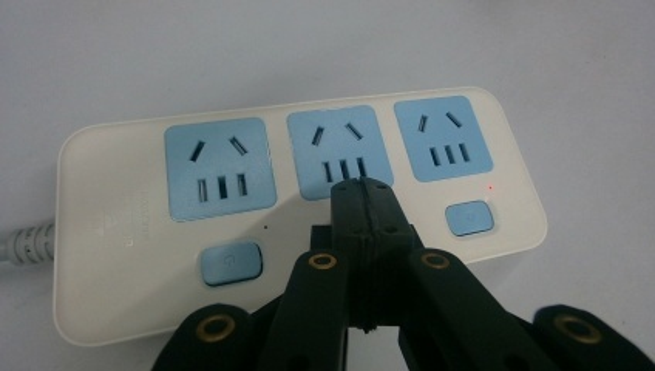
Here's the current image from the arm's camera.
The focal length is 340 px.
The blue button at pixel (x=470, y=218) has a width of 1.1 cm.
